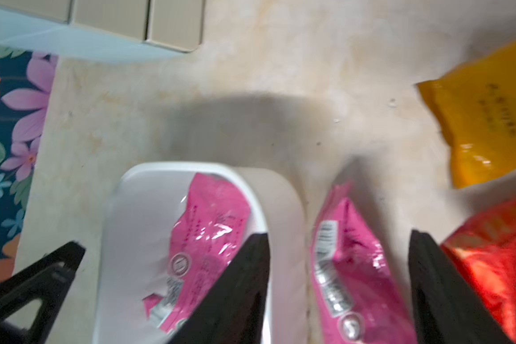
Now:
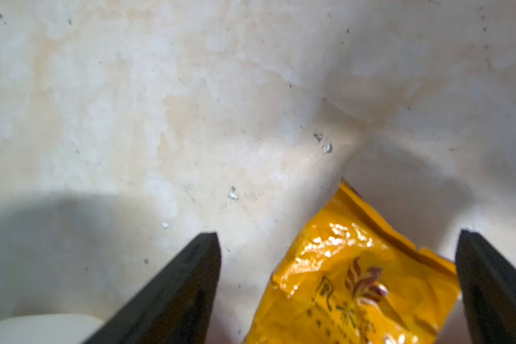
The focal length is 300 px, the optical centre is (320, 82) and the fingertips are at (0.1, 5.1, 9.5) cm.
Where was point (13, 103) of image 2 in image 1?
[238, 32]
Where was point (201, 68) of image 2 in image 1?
[381, 19]
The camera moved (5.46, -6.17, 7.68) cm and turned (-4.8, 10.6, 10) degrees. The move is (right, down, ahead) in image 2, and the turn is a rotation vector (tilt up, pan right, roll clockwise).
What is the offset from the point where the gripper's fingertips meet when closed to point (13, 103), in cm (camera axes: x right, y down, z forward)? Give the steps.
Match in image 1: (238, 32)
Lens distortion: small
Corrected for the turn = (238, 32) rotated by (4.8, -10.6, -10) degrees = (162, 23)
Shift in x = 162 - 13 = 149 px
Pixels from centre = 162 - 320 = -158 px
Depth = (focal length * move right - pixels from centre * move ahead) / shift = (300 * 5.46 - (-158) * 7.68) / 149 = (1638 - (-1213.44)) / 149 = 2851.44 / 149 = 19.1 cm
Right of the camera: about -19.7 cm
Down from the camera: about 1.3 cm
From the fingertips = (right, down, depth) - fingertips = (-19.7, 1.3, 19.1) - (0.1, 5.1, 9.5) = (-19.8, -3.8, 9.6) cm
Between the fingers? no
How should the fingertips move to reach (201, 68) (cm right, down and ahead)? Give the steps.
Match in image 1: (381, 19)
Lens distortion: small
Corrected for the turn = (381, 19) rotated by (4.8, -10.6, -10) degrees = (312, -11)
Shift in x = 312 - 201 = 111 px
Pixels from centre = 312 - 320 = -8 px
Depth = (focal length * move right - pixels from centre * move ahead) / shift = (300 * 5.46 - (-8) * 7.68) / 111 = (1638 - (-61.44)) / 111 = 1699.44 / 111 = 15.3 cm
Right of the camera = (x - centre x) * depth / focal length = (201 - 320) * 15.3 / 300 = -6.1 cm
Down from the camera = (y - centre y) * depth / focal length = (68 - 82) * 15.3 / 300 = -0.7 cm
From the fingertips = (right, down, depth) - fingertips = (-6.1, -0.7, 15.3) - (0.1, 5.1, 9.5) = (-6.2, -5.8, 5.8) cm
Between the fingers? no
